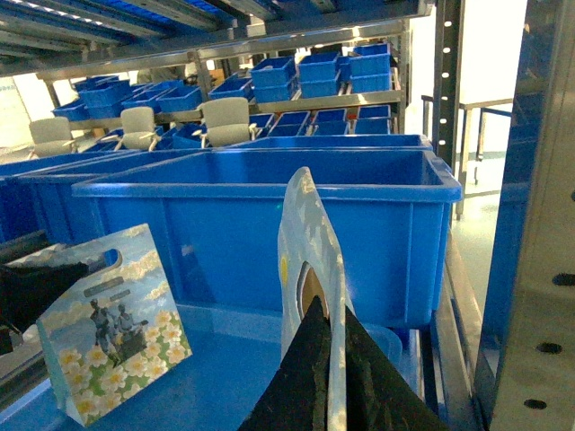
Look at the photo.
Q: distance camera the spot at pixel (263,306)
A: 0.452 meters
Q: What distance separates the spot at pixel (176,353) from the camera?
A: 0.390 meters
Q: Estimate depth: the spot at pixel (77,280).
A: 0.314 meters
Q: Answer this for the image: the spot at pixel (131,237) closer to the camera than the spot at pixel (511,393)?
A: no
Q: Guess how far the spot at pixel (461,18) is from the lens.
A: 0.698 meters
